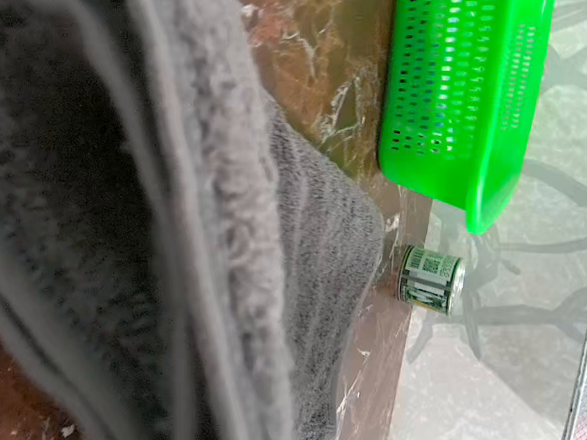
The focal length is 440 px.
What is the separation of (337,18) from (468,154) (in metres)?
0.154

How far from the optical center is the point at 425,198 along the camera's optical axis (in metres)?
0.680

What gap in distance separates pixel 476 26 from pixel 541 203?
43.7 centimetres

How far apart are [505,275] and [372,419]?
29.5cm

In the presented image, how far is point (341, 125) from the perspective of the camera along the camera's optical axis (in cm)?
37.7

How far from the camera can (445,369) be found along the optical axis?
0.801 m

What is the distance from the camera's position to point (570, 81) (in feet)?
2.362

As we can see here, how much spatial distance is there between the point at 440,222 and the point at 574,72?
26.8cm

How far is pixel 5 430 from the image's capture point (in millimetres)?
156

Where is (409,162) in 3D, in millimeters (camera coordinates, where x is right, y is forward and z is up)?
(101, 436, 51)

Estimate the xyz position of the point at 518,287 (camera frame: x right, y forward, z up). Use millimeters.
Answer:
(322, 755, -90)

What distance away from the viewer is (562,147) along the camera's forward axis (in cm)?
72.6

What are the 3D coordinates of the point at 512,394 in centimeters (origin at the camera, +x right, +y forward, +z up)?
(31.1, 76.2, -23.8)

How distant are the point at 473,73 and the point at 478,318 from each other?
19.15 inches

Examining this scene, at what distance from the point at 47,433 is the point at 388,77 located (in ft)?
1.263

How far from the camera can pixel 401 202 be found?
1.903 feet

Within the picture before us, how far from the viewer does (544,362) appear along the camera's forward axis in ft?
2.439

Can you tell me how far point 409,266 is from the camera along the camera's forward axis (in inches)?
25.01
